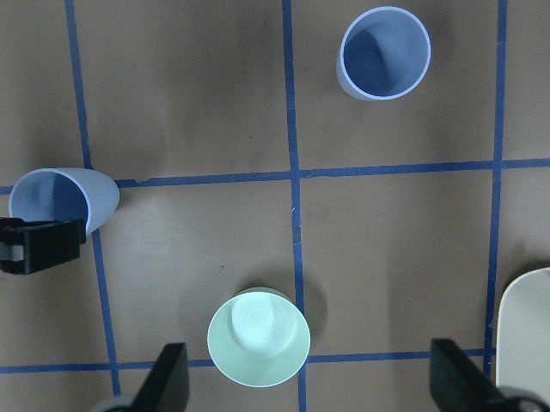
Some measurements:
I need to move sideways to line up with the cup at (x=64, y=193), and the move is 252 millimetres left.
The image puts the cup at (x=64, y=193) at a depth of 446 millimetres.
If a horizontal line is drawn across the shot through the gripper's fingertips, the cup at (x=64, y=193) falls above it.
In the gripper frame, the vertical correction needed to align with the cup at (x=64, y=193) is 43 millimetres up.
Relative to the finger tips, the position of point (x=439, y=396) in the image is lower.
